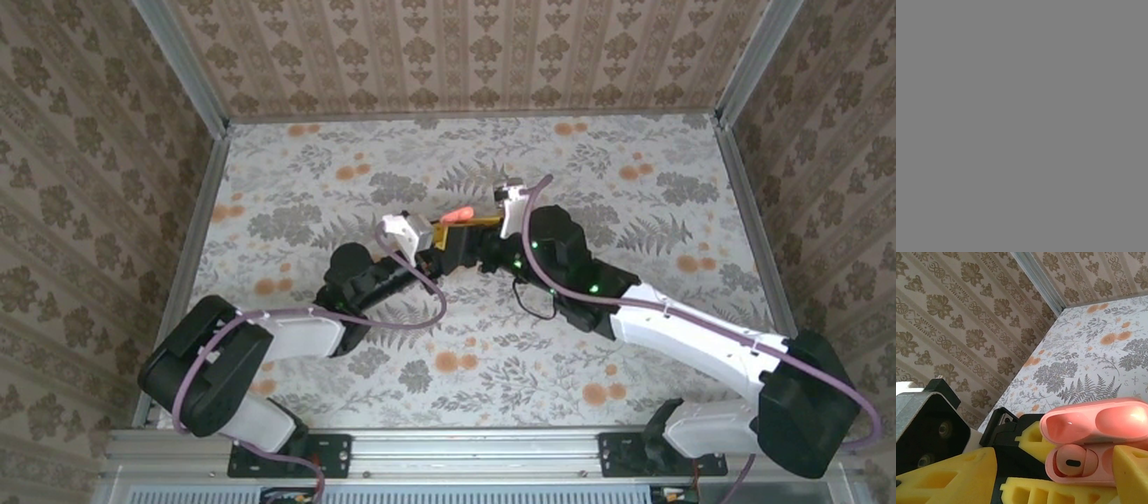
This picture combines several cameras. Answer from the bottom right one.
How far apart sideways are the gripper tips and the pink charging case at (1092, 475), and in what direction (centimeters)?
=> 1.8 right
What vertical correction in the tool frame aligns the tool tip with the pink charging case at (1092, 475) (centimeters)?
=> 1.2 down
